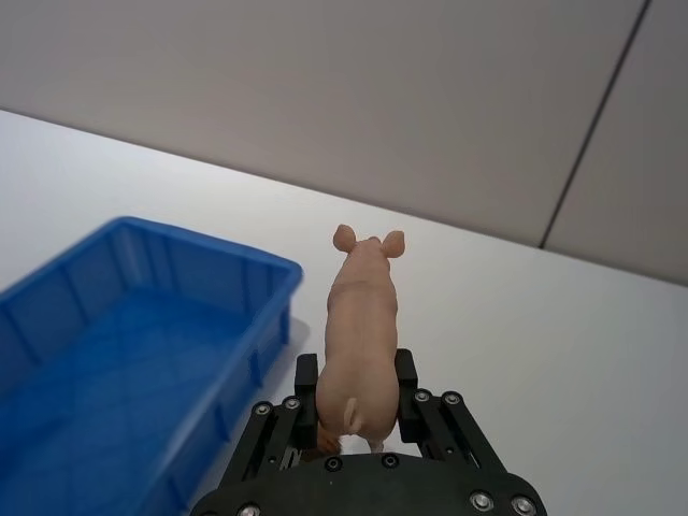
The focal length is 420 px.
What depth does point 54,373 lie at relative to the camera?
315 mm

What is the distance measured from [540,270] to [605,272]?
0.077 m

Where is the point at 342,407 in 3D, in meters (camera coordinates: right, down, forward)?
(0.000, 0.052, 0.147)

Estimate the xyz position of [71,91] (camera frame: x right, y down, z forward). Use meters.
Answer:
(-0.419, -0.258, 0.649)

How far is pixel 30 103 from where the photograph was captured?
27.46 inches

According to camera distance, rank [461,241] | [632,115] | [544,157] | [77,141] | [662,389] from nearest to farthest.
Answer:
[662,389] < [632,115] < [544,157] < [461,241] < [77,141]

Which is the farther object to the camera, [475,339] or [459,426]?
[475,339]

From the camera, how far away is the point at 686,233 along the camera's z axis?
441 mm

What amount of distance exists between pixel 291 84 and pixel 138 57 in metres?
0.233

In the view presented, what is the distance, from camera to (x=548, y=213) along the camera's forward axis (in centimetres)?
48.5

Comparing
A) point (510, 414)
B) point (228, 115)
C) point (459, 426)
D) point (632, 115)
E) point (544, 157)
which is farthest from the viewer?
point (228, 115)

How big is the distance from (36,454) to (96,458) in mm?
38

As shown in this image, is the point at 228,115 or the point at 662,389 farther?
the point at 228,115

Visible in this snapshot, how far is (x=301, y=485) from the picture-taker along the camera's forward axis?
0.105 m

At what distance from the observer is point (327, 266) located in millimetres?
449

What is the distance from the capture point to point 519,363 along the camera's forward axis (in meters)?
0.362

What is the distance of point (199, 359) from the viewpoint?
33.8 centimetres

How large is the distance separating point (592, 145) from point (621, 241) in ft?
0.392

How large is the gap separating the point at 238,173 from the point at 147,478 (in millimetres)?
464

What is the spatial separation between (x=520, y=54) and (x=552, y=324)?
26.3 centimetres

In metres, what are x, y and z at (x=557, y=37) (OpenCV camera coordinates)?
(0.200, -0.206, 0.390)

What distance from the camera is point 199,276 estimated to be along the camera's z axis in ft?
1.214

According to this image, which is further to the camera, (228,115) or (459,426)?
(228,115)
